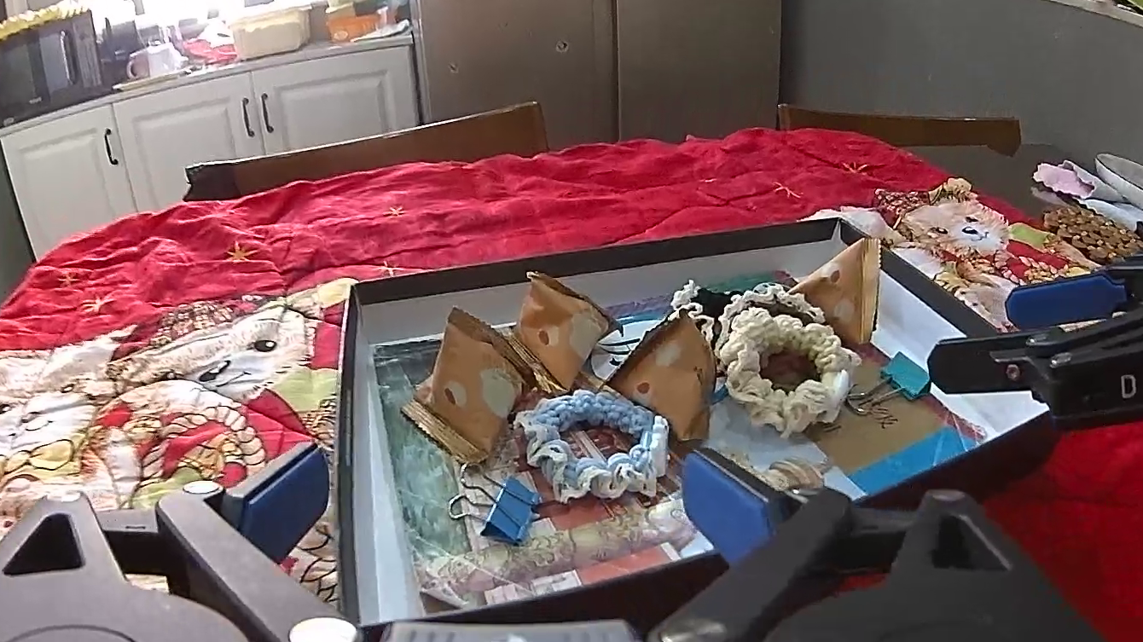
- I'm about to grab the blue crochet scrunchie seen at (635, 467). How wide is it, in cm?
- ~5.7 cm
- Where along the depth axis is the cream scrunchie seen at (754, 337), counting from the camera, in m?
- ~0.274 m
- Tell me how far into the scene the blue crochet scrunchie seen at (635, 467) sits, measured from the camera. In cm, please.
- ~23.9 cm
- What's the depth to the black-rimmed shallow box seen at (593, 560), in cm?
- ~21.6 cm
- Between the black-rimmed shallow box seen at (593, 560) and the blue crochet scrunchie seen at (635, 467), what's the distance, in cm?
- ~4.2 cm
